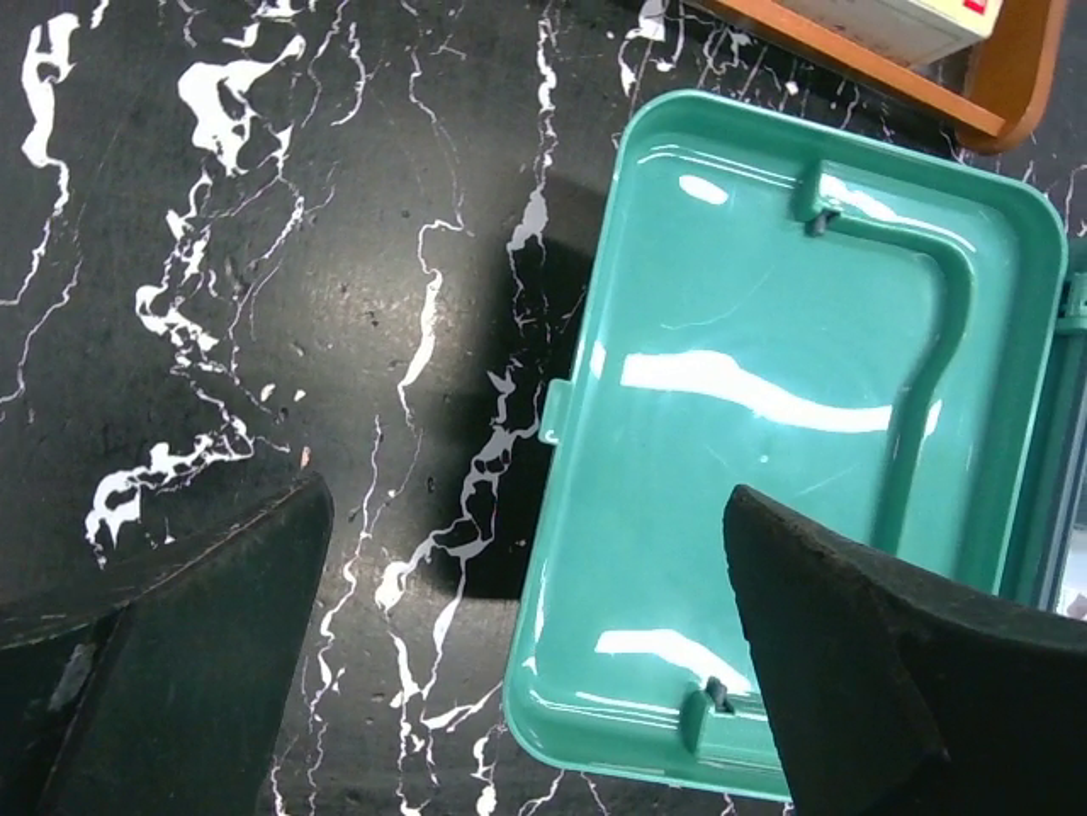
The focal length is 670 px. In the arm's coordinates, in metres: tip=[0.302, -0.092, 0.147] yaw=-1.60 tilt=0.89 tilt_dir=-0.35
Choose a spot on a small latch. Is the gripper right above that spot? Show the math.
Small latch: at (1074, 293)
Going straight down, the gripper lands at: (413, 446)
Gap right in the picture ≈ 0.190 m
Gap up in the picture ≈ 0.056 m
Picture right, in the arm's axes = (cos(yaw), sin(yaw)) = (cos(-1.60), sin(-1.60)) = (-0.029, -1.000)
Picture up, in the arm's axes = (-sin(yaw), cos(yaw)) = (1.000, -0.029)
Move = gap right · picture right + gap up · picture up = 0.190 · (-0.029, -1.000) + 0.056 · (1.000, -0.029) = (0.050, -0.192) m
New position = tip + move = (0.302, -0.092) + (0.050, -0.192) = (0.352, -0.284) m
Distance to move = √(0.050² + (-0.192)²) = 0.198 m
Lined up (within 0.02 m)? 0.198 ≥ 0.02, so no
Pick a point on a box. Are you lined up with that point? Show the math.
Box: at (914, 33)
Going straight down, the gripper lands at: (413, 446)
Gap right in the picture ≈ 0.212 m
Gap up in the picture ≈ 0.180 m
Picture right, in the arm's axes = (cos(yaw), sin(yaw)) = (cos(-1.60), sin(-1.60)) = (-0.029, -1.000)
Picture up, in the arm's axes = (-sin(yaw), cos(yaw)) = (1.000, -0.029)
Move = gap right · picture right + gap up · picture up = 0.212 · (-0.029, -1.000) + 0.180 · (1.000, -0.029) = (0.174, -0.217) m
New position = tip + move = (0.302, -0.092) + (0.174, -0.217) = (0.476, -0.309) m
Distance to move = √(0.174² + (-0.217)²) = 0.278 m
Lined up (within 0.02 m)? 0.278 ≥ 0.02, so no
